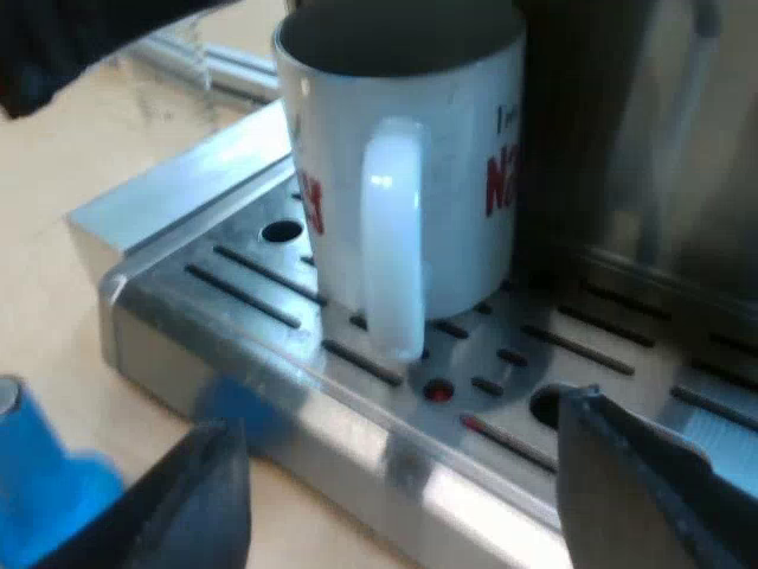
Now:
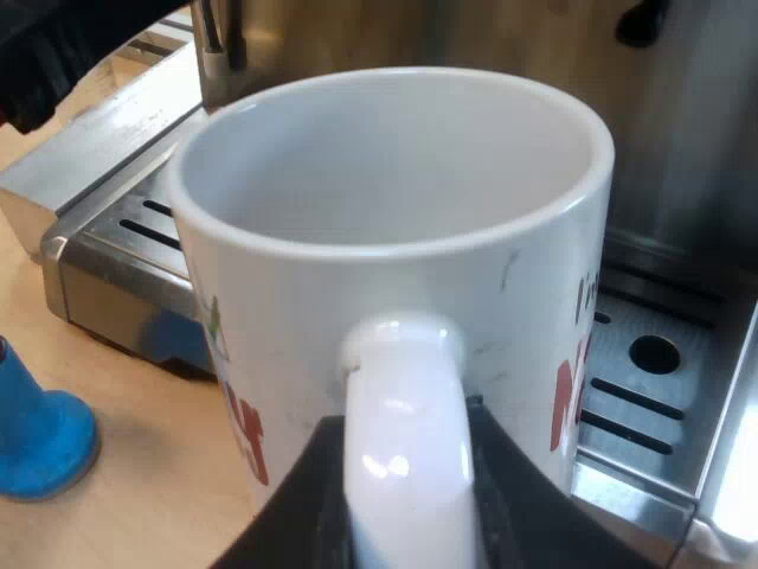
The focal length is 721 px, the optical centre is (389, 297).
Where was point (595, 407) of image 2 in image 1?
hidden
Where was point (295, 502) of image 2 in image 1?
on the gripper
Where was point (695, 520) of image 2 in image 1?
out of view
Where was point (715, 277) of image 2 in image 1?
out of view
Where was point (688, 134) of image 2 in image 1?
out of view
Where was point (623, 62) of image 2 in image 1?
out of view
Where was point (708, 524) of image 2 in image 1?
out of view
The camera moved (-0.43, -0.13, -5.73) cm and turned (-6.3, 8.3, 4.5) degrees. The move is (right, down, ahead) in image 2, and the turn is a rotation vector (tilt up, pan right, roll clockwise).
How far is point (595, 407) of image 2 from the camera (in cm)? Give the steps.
In image 1: hidden, so can't triangulate
Depth by eye ≈ 27.1 cm
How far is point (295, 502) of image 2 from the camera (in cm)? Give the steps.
In image 1: it moves with the camera, so can't triangulate
Depth by eye ≈ 8.2 cm
